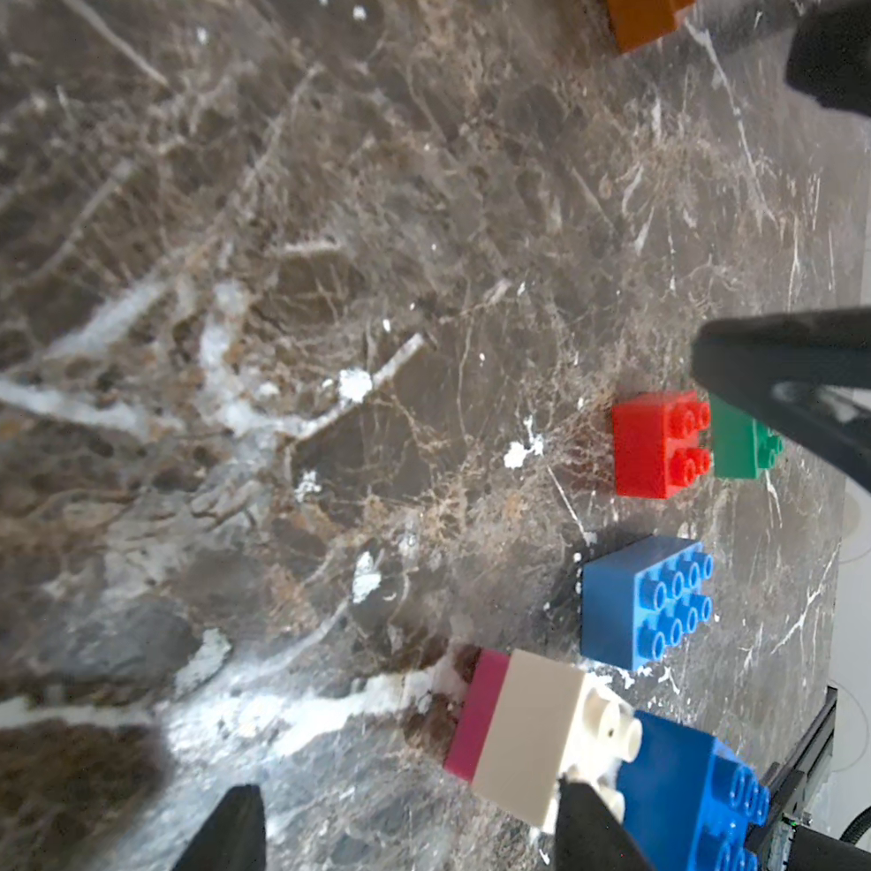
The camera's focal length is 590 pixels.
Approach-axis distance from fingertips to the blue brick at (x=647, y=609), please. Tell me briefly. About 0.099 m along the axis.
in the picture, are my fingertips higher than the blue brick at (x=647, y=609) No.
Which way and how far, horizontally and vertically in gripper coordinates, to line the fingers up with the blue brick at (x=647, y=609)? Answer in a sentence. The gripper should go 0.082 m right and 0.039 m down.
